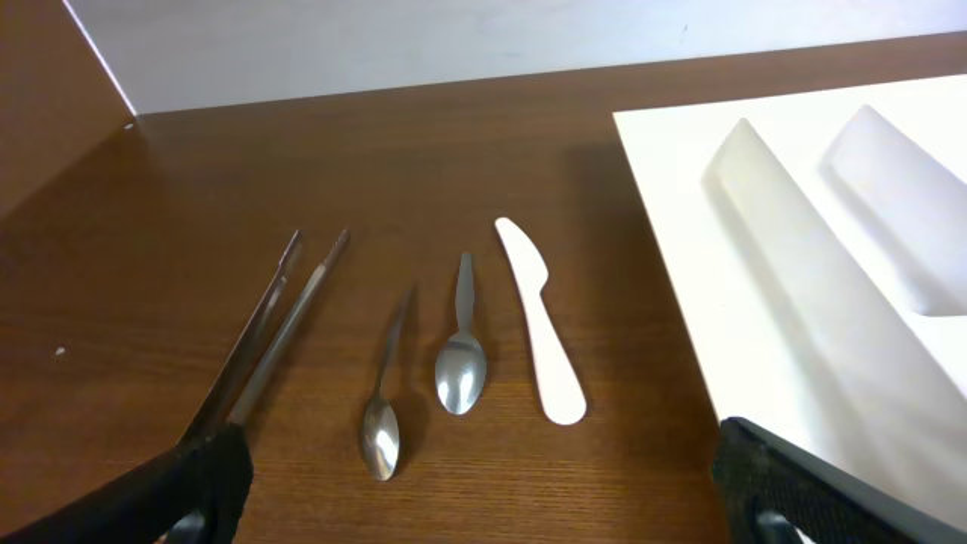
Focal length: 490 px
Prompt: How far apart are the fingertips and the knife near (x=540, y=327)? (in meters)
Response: 0.20

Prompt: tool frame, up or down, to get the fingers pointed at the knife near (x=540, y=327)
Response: down

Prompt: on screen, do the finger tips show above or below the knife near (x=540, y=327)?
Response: below

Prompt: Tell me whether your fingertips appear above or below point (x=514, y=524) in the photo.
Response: above

